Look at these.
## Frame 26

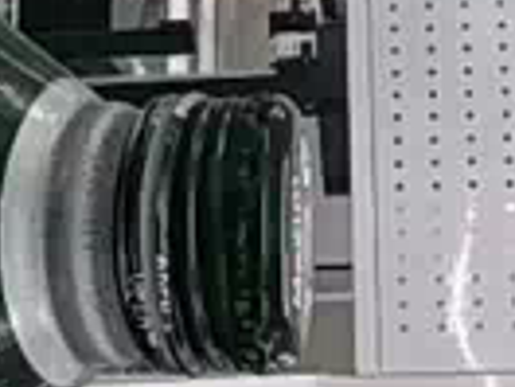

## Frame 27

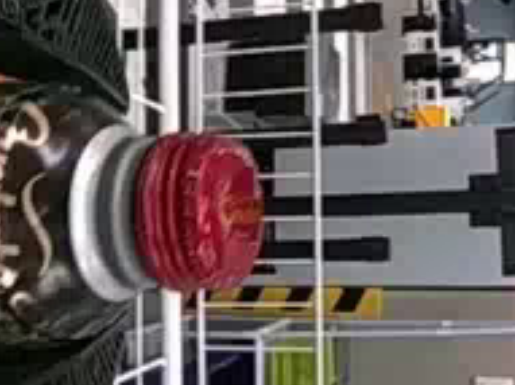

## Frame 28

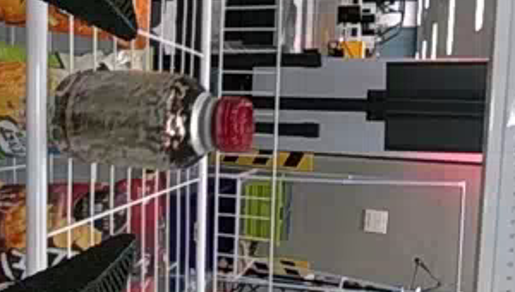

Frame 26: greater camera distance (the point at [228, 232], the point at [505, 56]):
The point at [505, 56]
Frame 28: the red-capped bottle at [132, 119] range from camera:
23.1 cm
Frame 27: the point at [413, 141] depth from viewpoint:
188.5 cm
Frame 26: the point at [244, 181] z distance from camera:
10.9 cm
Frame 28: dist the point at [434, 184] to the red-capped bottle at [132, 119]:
180.2 cm
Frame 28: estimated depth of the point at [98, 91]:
24.2 cm
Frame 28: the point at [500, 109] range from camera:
38.4 cm
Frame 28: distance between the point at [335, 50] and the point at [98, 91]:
736.8 cm
